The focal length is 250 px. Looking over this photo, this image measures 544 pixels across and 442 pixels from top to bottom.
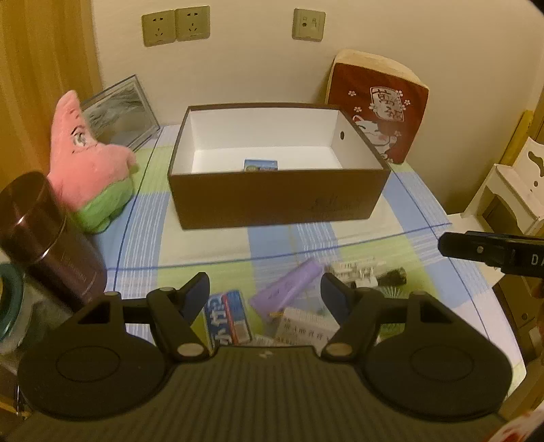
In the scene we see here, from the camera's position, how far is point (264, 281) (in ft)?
1.192

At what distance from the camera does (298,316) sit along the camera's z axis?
0.938ft

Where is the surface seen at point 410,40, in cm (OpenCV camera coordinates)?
(45.3, -54.9, 55.7)

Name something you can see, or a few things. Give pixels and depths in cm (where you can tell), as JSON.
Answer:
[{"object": "counter", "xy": [391, 218], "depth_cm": 46.0}, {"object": "open brown box", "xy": [279, 201], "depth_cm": 38.8}, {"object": "purple tube", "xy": [289, 289], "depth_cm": 33.8}, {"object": "small blue carton", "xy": [261, 165]}]

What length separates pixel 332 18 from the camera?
1.672ft

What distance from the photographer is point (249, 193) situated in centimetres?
36.7

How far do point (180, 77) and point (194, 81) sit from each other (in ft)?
0.134

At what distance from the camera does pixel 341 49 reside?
579 millimetres

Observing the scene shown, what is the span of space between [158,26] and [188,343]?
2.232ft

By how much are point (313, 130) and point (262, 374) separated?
1.910ft

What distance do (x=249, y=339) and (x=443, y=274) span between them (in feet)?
1.181

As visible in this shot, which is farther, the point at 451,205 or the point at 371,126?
the point at 451,205

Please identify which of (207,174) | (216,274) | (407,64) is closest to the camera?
(207,174)

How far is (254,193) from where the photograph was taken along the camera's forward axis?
370mm

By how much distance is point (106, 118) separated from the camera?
0.465 meters

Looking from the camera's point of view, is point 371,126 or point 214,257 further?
point 371,126

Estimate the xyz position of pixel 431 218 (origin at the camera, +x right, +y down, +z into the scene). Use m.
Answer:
(0.359, 0.005, 0.466)

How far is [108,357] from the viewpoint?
0.050m
